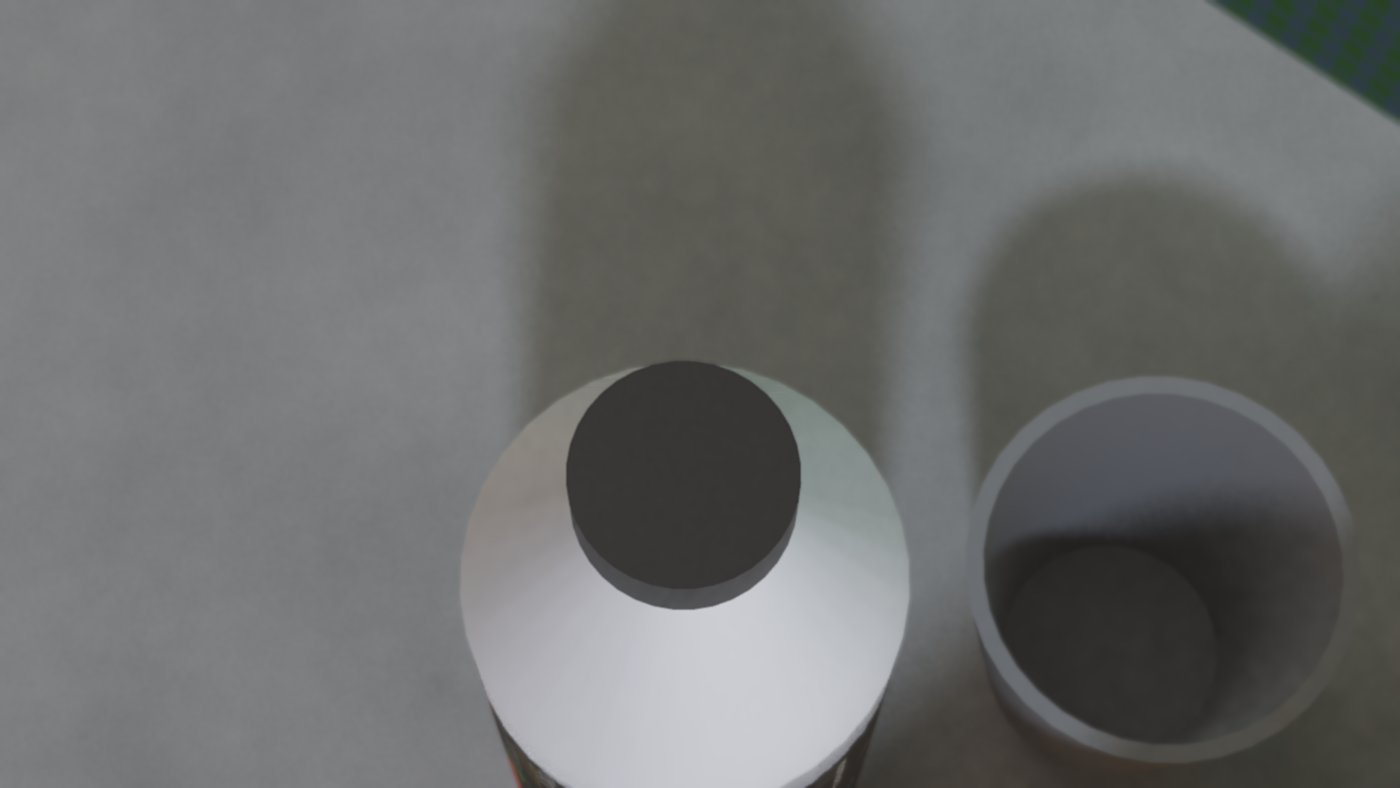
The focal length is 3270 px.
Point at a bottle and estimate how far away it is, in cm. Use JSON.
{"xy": [685, 587], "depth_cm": 41.2}
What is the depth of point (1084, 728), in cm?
53.8
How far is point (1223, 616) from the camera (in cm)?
61.0
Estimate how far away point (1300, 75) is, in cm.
65.1
